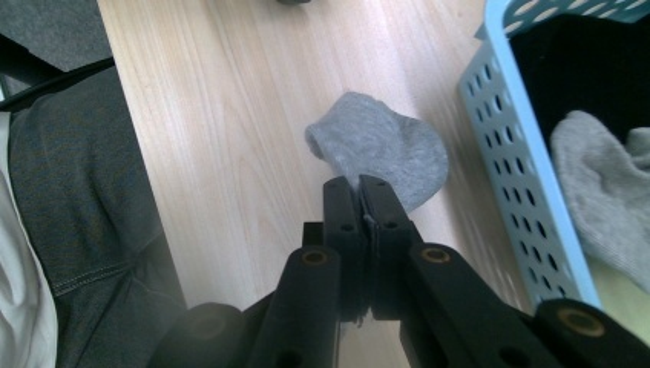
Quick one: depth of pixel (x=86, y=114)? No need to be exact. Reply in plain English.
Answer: About 13 inches from the camera.
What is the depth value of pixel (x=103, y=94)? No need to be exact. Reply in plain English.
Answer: I'd estimate 13 inches.
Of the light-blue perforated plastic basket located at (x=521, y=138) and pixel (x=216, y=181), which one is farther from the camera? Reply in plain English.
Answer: Pixel (x=216, y=181) sits farther back.
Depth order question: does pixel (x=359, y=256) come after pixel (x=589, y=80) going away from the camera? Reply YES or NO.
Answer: NO
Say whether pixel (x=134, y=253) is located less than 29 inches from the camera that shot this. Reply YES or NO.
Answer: YES
